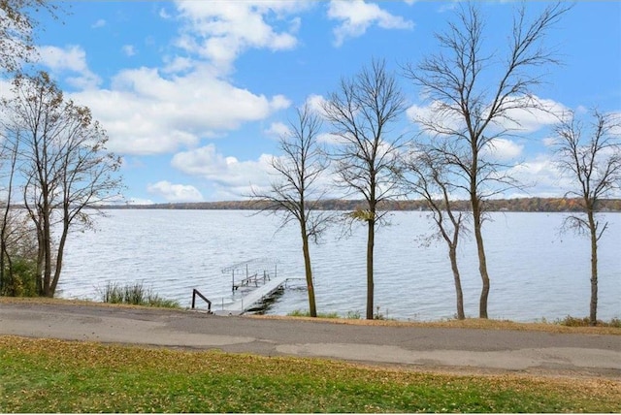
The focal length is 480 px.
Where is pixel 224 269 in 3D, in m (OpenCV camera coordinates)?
(-8.78, 6.30, 49.22)

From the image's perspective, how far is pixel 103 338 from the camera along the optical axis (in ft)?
38.0

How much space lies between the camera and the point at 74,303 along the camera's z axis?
16.5 meters

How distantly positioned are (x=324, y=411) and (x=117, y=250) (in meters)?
67.7

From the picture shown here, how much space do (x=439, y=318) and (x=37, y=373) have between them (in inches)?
881

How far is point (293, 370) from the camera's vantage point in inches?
340

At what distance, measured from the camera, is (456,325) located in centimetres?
1409

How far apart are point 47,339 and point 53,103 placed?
13690mm

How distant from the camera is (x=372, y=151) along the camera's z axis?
1939 cm

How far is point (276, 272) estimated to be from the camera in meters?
51.0

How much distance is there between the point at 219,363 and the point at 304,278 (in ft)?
123

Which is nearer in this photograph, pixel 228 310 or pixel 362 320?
pixel 362 320

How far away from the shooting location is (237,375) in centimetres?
799

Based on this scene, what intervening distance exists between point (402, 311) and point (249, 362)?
20.9m

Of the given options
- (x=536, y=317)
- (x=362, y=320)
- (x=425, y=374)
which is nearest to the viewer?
(x=425, y=374)

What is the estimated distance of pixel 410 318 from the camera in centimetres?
2617

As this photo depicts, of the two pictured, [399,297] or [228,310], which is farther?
[399,297]

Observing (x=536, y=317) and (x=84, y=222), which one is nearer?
(x=84, y=222)

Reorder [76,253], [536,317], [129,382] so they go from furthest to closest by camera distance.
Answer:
[76,253] > [536,317] > [129,382]

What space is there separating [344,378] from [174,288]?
3112cm

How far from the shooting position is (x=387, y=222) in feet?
68.9

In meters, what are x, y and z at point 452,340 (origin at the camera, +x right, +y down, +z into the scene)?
(3.55, 3.33, 12.02)

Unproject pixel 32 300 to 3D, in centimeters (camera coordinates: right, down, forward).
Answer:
(-990, 330, 1714)
